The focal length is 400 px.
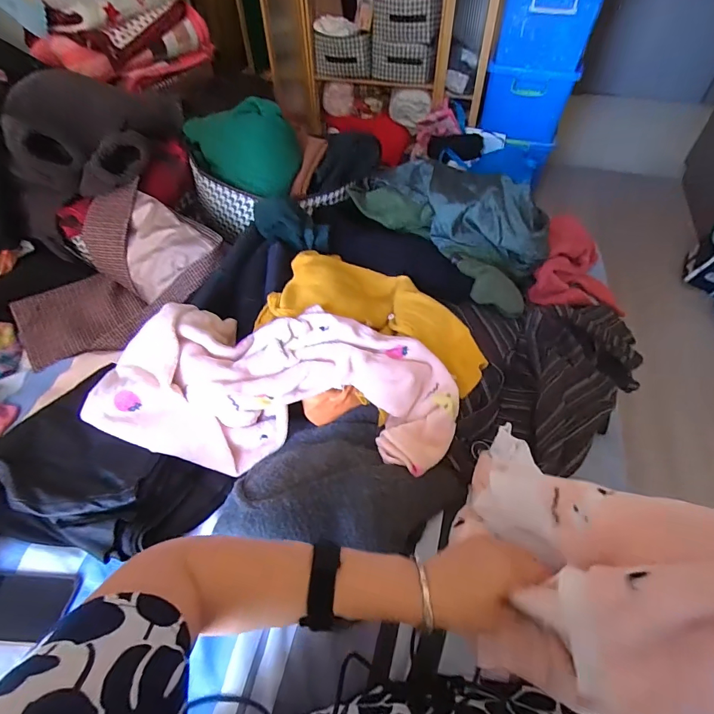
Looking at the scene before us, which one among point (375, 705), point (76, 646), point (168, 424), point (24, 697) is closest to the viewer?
point (24, 697)

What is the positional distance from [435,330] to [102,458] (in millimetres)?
519

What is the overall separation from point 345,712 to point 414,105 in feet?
7.09

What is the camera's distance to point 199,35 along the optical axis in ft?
4.45

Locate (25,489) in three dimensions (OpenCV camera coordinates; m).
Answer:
(-0.424, 0.169, 0.510)

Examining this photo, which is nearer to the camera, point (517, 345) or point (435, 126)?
point (517, 345)

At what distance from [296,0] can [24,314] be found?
1.74 meters

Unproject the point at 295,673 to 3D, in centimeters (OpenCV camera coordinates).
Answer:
(-7.1, 36.8, 46.4)

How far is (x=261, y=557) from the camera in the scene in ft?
1.18

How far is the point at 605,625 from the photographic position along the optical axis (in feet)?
0.89

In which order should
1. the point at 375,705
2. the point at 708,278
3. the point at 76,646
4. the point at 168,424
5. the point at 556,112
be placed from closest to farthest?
the point at 76,646
the point at 375,705
the point at 168,424
the point at 708,278
the point at 556,112

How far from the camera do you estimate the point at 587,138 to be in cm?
229.6

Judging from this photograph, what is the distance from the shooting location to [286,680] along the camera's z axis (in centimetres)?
46.0

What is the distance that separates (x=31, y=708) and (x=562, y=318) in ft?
2.49

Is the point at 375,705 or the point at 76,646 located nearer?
the point at 76,646

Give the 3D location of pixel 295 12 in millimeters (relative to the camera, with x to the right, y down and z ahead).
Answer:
(-263, -1478, 1713)

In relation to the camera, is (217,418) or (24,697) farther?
(217,418)

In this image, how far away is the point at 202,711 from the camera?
44.2cm

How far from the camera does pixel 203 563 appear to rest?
12.58 inches

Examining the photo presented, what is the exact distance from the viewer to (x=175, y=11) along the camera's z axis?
1.26m

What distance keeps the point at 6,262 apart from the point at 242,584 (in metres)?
0.90

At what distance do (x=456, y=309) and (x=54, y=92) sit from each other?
101.8cm

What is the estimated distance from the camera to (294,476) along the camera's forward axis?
0.53 metres
